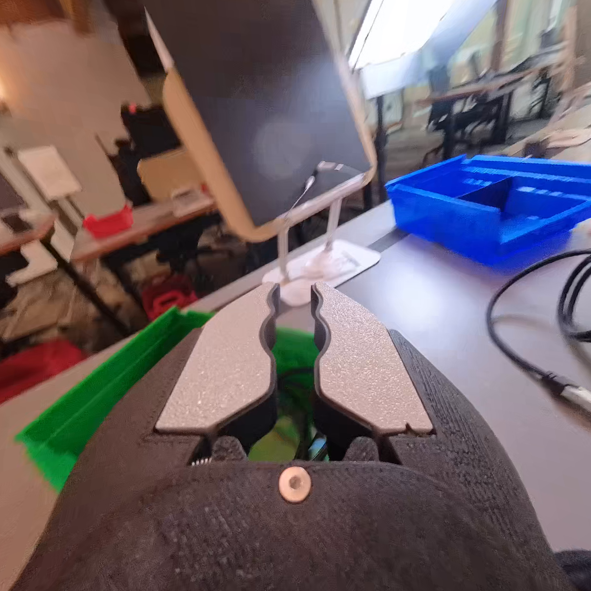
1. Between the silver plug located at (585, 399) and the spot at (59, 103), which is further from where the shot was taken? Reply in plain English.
Given the spot at (59, 103) and the silver plug located at (585, 399), the farther one from the lens is the spot at (59, 103).
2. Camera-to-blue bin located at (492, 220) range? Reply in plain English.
From the viewpoint of this photo, the blue bin located at (492, 220) is 40.2 centimetres away.
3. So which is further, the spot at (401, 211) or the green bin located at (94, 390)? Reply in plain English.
Between the spot at (401, 211) and the green bin located at (94, 390), the greater distance from the camera belongs to the spot at (401, 211).
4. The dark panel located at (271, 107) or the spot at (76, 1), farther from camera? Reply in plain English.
Checking the dark panel located at (271, 107) against the spot at (76, 1), the farther from the camera turns out to be the spot at (76, 1).
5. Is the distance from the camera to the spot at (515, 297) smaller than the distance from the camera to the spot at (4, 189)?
Yep.
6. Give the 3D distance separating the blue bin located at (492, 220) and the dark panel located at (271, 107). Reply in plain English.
The dark panel located at (271, 107) lies at a distance from the blue bin located at (492, 220) of about 37.4 centimetres.
